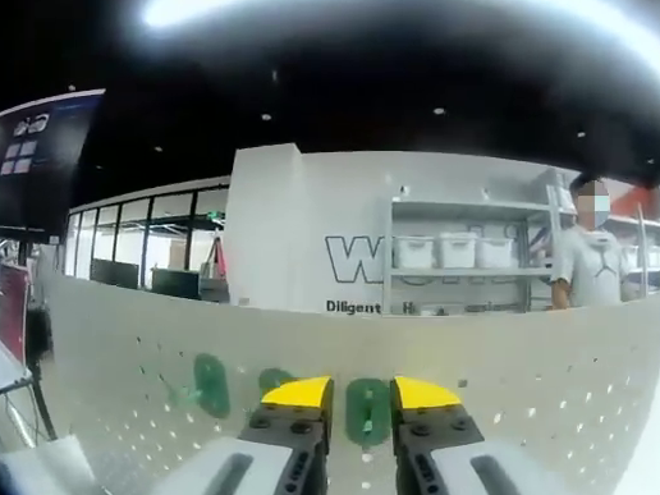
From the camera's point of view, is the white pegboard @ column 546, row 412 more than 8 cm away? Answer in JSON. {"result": true}
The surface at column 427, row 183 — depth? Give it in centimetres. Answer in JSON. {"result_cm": 263.9}
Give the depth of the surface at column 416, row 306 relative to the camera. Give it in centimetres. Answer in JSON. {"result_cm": 242.9}
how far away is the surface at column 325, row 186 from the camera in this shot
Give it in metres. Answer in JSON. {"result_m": 2.863}
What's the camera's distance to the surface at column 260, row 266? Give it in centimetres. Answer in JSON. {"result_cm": 270.0}
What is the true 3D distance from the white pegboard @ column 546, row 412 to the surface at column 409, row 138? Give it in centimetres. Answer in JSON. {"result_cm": 284.9}
